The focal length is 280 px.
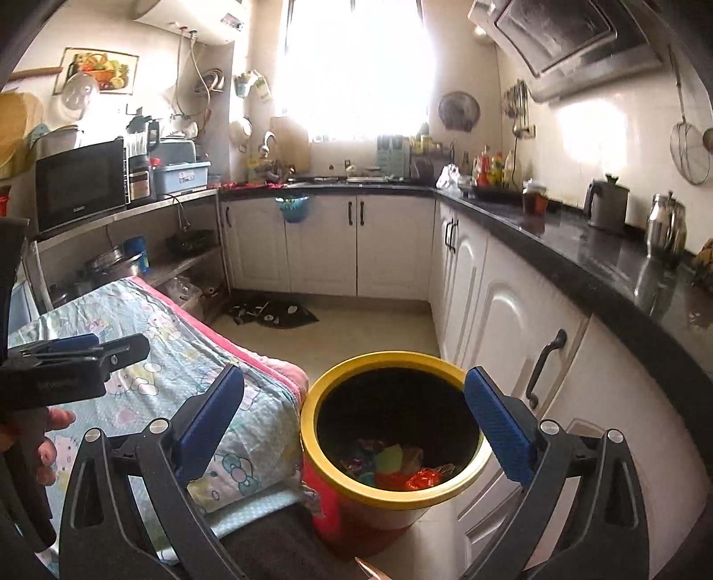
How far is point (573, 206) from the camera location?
0.817 m

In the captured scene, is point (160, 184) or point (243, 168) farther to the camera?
point (243, 168)

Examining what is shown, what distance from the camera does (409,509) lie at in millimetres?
221

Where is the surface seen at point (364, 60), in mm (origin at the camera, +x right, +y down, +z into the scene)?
(79, -1790, 1538)

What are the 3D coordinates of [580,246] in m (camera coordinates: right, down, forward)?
(0.316, -0.065, 0.281)

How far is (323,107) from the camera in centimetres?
173.0

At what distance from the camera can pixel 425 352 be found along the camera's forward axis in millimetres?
1285

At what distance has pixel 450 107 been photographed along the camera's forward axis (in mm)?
1513

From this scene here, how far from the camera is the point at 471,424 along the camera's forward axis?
1.144 feet

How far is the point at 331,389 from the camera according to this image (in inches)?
16.04

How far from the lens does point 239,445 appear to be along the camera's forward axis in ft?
0.782

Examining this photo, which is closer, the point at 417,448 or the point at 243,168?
the point at 417,448

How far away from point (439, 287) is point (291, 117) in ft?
5.321

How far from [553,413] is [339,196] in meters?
1.358

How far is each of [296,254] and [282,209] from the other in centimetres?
30.2

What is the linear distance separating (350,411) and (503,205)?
0.695 m

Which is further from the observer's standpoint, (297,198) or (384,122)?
(384,122)
